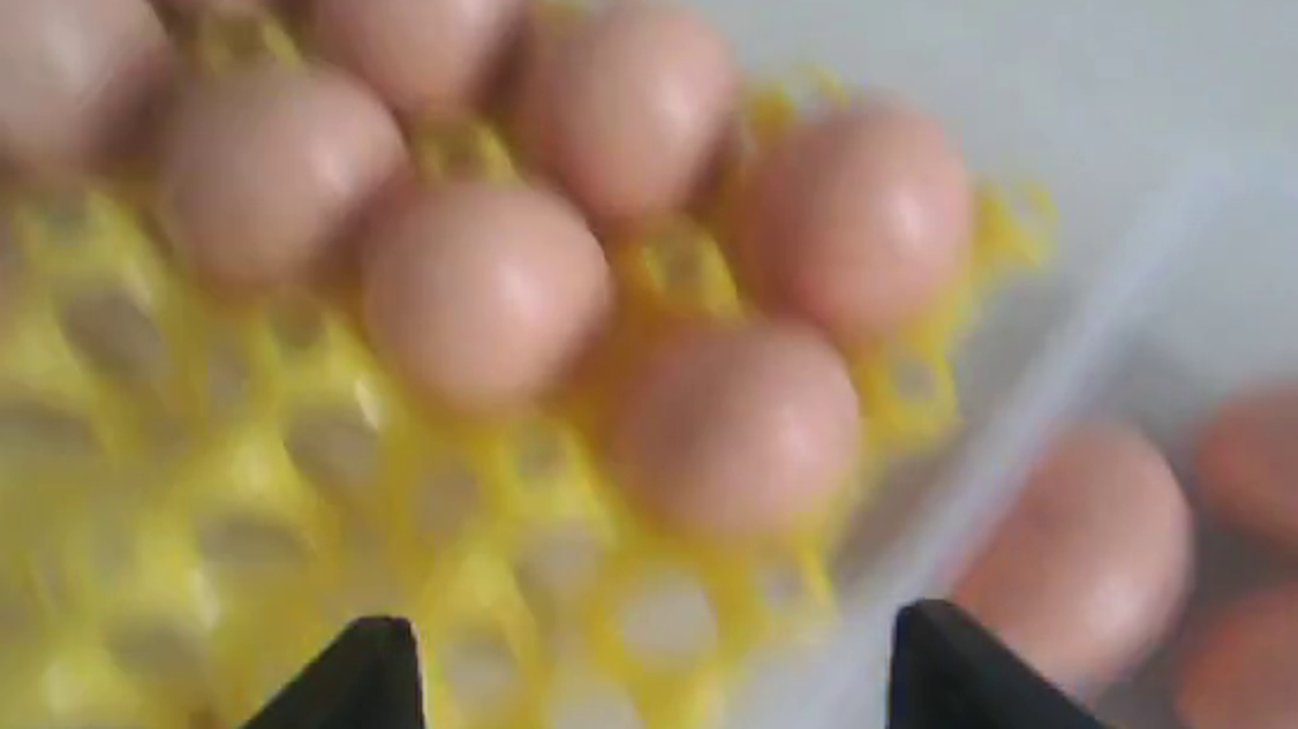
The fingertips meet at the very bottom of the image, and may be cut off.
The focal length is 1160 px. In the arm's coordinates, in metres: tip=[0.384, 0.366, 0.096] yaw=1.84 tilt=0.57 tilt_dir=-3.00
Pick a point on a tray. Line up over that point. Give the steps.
Tray: pixel (123, 560)
Going straight down, the gripper lands at: (598, 666)
Offset right in the picture ≈ -0.077 m
Offset up in the picture ≈ 0.016 m
Picture right, in the arm's axes = (cos(yaw), sin(yaw)) = (cos(1.84), sin(1.84)) = (-0.266, 0.964)
Picture up, in the arm's axes = (-sin(yaw), cos(yaw)) = (-0.964, -0.266)
Move = offset right * picture right + offset up * picture up = -0.077 * (-0.266, 0.964) + 0.016 * (-0.964, -0.266) = (0.005, -0.078) m
New position = tip + move = (0.384, 0.366) + (0.005, -0.078) = (0.389, 0.288) m
Distance to move = sqrt(0.005^2 + (-0.078)^2) = 0.078 m
Lined up to begin with (within 0.02 m)? 0.078 >= 0.02, so no
